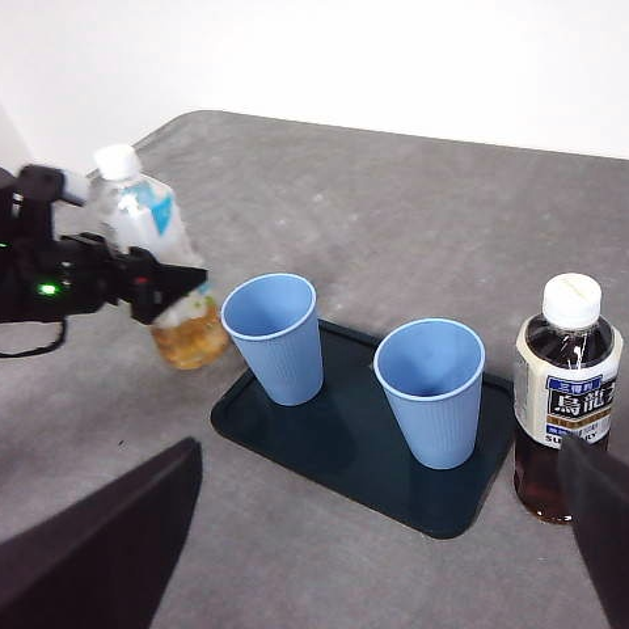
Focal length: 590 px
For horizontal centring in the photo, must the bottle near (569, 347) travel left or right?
left
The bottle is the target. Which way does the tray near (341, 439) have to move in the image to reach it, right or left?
right
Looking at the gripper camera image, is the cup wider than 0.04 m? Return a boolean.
True
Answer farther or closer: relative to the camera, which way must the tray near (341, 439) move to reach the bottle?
closer
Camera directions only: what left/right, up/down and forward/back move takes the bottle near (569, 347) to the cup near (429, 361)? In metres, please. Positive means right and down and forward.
-0.07, 0.02, 0.15
